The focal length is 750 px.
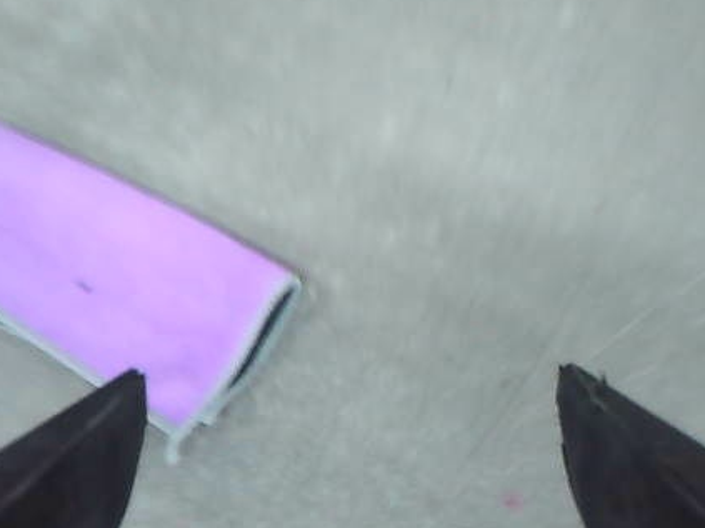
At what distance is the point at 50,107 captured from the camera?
521 millimetres

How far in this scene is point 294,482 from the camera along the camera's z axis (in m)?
0.42

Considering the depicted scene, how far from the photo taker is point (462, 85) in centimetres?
52.3

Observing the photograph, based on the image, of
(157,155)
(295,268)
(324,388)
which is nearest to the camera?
(324,388)

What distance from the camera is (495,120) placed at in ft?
1.68

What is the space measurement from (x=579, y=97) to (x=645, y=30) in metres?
0.08

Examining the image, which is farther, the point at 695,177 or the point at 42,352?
the point at 695,177

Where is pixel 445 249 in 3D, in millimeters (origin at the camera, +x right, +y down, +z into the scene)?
(59, -10, 477)

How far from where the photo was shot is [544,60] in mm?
530

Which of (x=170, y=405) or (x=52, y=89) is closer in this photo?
(x=170, y=405)

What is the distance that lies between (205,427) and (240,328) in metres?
0.06

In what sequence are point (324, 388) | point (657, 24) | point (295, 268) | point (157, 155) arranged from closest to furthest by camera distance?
1. point (324, 388)
2. point (295, 268)
3. point (157, 155)
4. point (657, 24)

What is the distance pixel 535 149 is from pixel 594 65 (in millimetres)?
84

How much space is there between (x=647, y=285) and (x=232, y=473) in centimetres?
27.0

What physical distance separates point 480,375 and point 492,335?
26 mm

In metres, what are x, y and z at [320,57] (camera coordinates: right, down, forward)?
(-0.023, -0.149, 0.534)

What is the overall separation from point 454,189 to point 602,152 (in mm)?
104

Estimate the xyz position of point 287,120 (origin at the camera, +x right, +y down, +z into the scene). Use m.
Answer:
(-0.045, -0.099, 0.515)

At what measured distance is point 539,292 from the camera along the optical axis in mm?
465

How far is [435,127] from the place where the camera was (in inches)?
20.10

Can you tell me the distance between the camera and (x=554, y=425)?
434mm

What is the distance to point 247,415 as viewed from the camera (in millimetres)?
440

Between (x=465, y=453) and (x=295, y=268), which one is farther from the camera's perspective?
(x=295, y=268)
